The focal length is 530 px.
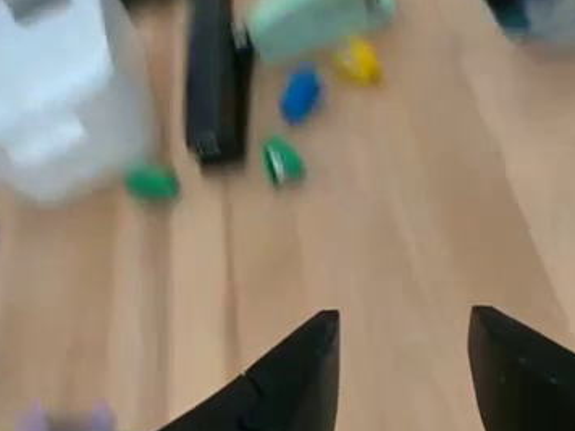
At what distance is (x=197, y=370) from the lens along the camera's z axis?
12.76 inches

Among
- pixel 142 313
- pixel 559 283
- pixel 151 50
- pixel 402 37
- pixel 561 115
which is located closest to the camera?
pixel 559 283

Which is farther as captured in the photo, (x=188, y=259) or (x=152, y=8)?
(x=152, y=8)

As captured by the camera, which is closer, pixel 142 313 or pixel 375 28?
pixel 142 313

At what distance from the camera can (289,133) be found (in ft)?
1.313

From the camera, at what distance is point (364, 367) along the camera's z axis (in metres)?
0.287

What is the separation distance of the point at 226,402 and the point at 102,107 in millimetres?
359

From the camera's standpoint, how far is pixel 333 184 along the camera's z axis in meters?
0.361

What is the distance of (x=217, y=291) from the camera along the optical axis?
0.349 meters

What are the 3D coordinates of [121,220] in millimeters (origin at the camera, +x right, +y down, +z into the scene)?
(-123, 4, 414)

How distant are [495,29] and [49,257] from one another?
37.9 cm

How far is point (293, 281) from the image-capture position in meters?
0.332

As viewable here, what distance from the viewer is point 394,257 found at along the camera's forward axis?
316 mm

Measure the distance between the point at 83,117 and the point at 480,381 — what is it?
35.8 cm

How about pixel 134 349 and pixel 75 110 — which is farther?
pixel 75 110

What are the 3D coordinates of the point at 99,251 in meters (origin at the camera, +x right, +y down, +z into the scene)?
(-0.138, 0.027, 0.406)

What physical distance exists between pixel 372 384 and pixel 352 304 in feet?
0.164

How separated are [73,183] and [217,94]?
14.0cm

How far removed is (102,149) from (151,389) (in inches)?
7.37

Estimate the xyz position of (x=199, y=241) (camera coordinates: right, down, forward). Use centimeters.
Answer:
(-6.0, 1.9, 37.7)

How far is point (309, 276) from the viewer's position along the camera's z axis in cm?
33.0

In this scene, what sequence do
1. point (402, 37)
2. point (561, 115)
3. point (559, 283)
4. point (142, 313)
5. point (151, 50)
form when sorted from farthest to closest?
point (151, 50) → point (402, 37) → point (142, 313) → point (561, 115) → point (559, 283)

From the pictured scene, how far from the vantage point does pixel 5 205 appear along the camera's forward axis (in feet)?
1.542
